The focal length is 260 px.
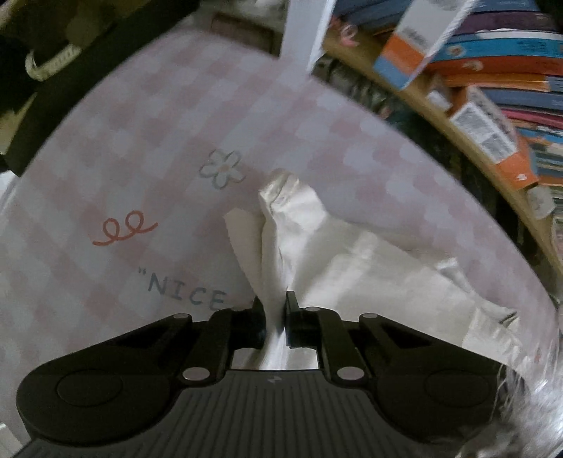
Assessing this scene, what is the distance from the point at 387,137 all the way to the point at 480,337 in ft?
0.79

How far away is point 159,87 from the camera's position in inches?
9.26

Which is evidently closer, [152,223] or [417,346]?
[417,346]

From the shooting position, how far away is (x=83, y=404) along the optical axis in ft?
0.11

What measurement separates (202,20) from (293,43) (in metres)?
0.16

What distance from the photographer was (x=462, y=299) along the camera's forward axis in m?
0.20

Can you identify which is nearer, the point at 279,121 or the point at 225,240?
the point at 225,240

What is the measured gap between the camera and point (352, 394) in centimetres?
4.5

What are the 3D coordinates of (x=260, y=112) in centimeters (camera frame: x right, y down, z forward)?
(-1.1, -12.0, 23.9)

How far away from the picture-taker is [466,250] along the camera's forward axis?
234 mm

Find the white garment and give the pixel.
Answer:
(352, 261)

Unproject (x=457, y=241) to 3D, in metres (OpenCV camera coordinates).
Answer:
(0.201, 0.008, 0.235)

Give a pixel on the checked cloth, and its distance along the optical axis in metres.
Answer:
(148, 116), 0.226 metres

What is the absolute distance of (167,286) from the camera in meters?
0.19

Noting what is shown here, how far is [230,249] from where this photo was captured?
20.7cm

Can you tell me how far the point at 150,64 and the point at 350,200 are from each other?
277mm

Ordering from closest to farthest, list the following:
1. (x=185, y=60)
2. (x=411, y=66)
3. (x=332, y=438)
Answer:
1. (x=332, y=438)
2. (x=411, y=66)
3. (x=185, y=60)

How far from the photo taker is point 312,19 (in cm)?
19.1

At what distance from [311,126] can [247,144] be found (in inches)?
2.65
